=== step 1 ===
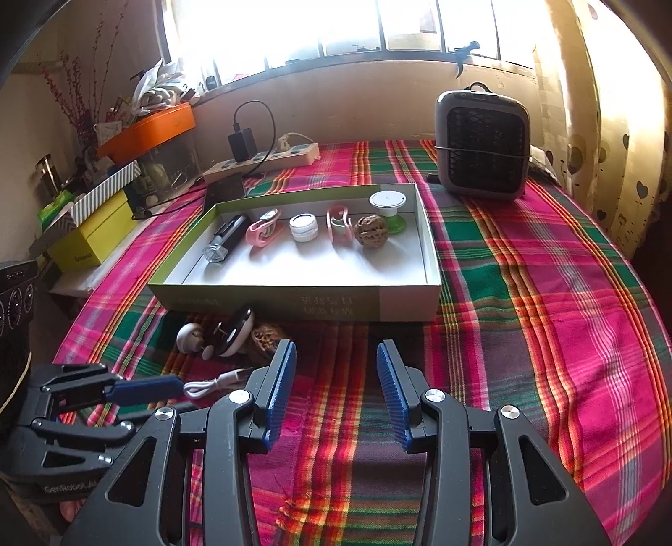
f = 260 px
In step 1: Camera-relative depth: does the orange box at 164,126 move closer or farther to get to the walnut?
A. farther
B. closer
B
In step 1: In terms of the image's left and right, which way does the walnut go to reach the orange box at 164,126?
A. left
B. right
A
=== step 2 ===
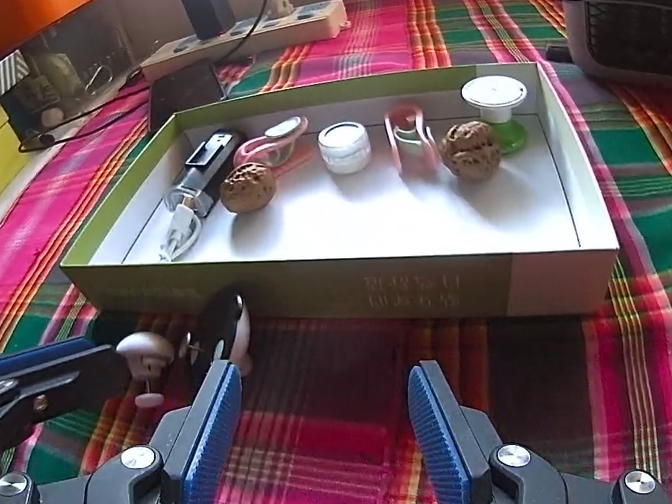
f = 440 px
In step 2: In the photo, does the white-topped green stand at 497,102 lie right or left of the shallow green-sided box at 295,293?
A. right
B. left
A
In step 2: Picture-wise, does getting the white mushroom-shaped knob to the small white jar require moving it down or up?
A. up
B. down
A
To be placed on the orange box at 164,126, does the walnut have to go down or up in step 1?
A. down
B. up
B
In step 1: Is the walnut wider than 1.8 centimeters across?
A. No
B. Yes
B
